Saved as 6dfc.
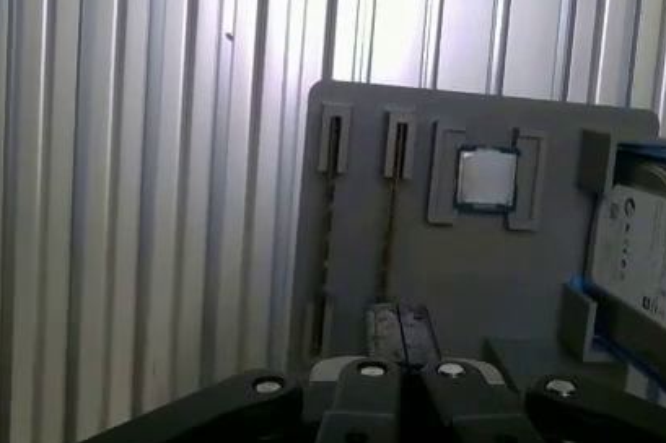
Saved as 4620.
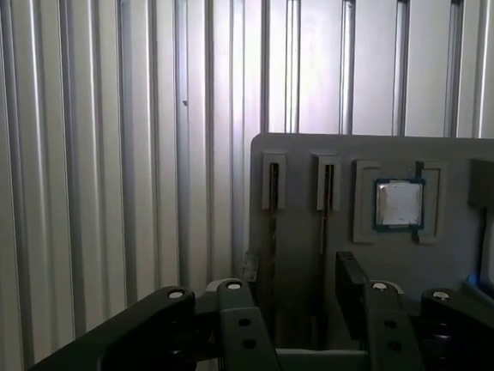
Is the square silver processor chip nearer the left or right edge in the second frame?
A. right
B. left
A
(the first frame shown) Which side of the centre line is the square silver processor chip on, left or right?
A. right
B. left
A
